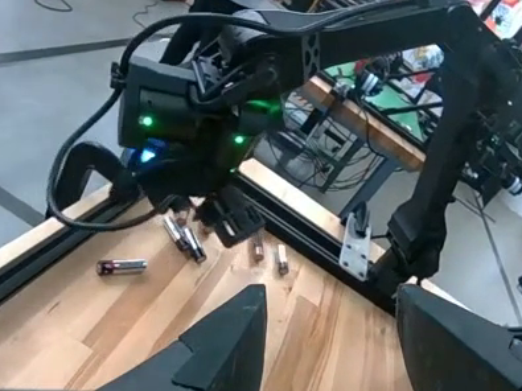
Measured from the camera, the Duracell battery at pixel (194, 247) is 528 mm away.
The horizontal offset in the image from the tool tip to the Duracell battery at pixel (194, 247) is 139 mm left.
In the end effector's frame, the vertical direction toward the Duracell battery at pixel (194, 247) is down.
